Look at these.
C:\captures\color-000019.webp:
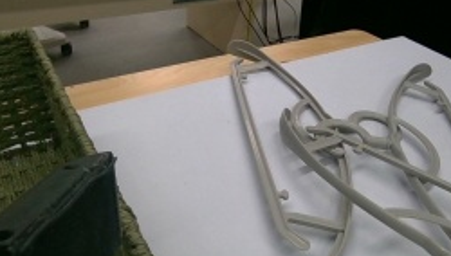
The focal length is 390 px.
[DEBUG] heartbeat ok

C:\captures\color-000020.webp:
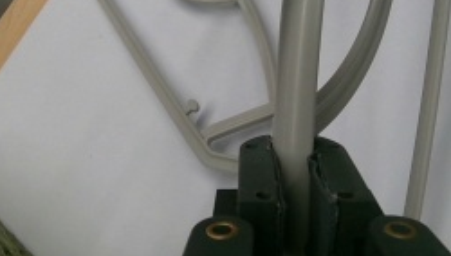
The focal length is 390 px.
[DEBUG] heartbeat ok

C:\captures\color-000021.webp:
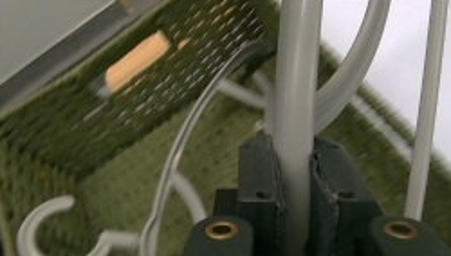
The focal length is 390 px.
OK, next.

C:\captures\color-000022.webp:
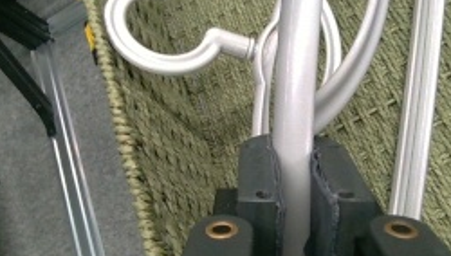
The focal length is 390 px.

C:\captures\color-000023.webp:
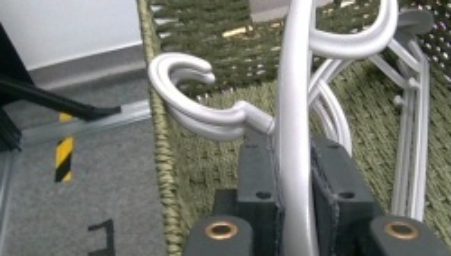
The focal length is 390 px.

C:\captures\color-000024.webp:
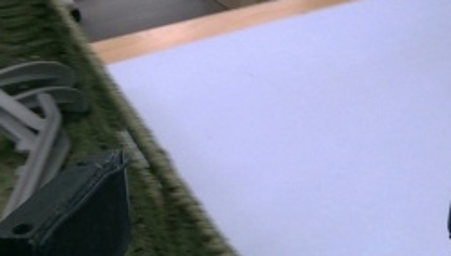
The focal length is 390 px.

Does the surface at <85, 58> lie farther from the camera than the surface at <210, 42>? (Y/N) N
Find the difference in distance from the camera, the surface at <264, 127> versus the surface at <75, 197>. 290 millimeters
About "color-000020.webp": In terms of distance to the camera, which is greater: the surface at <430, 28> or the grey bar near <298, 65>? the surface at <430, 28>
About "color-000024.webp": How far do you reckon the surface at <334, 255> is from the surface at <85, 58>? 203 millimeters
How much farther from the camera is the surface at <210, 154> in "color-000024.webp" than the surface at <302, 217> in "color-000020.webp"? 244 millimeters
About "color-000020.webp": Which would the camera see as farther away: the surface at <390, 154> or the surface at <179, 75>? the surface at <179, 75>
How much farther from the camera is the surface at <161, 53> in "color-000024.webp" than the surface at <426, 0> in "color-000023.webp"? 113 millimeters
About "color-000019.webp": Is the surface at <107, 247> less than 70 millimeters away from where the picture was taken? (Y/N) N
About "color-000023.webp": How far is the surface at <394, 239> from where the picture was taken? 67 millimeters
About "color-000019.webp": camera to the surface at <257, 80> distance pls 537 millimeters
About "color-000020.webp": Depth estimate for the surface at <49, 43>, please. 374 millimeters
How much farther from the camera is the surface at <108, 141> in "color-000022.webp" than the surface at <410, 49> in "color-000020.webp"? 879 millimeters
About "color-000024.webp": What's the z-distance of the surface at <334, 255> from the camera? 259 millimeters
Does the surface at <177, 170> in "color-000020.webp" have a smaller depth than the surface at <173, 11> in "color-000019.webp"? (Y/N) Y
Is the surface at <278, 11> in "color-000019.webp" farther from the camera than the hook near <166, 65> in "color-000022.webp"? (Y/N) Y
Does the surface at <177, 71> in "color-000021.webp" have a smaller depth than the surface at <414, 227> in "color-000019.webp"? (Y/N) N
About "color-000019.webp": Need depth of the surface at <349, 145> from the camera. 416 millimeters
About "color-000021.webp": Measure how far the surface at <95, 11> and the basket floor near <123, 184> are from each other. 1219 millimeters
